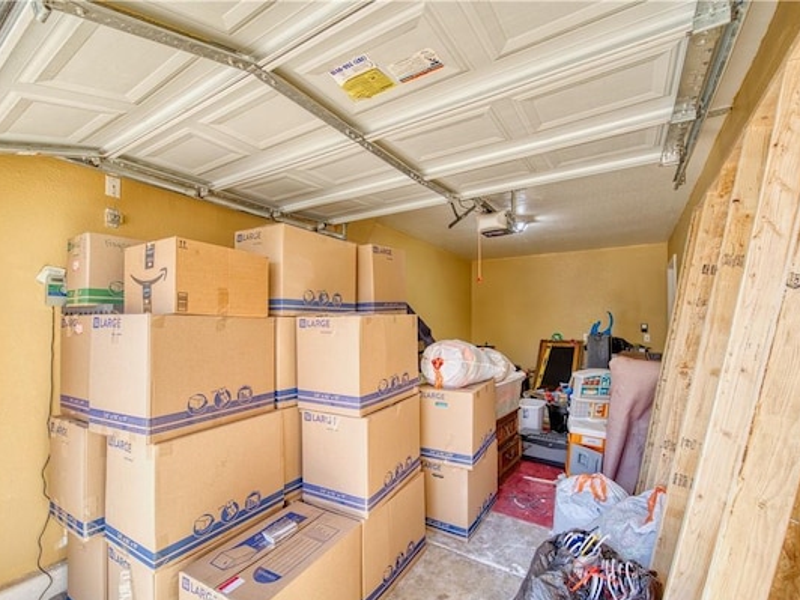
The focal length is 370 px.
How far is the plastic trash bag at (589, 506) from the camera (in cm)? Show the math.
Edge pixels: (554, 496), (628, 496)
Real size: about 36.6 cm
Size in the image = 628 - 554 = 74 px
Distance = focal length * real size / size in the image = 370 * 36.6 / 74 = 183.0 cm
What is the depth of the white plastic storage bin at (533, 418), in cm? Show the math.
Edge pixels: (532, 398), (532, 434)
Real size: about 34.8 cm
Size in the image = 434 - 398 = 36 px
Distance = focal length * real size / size in the image = 370 * 34.8 / 36 = 357.7 cm
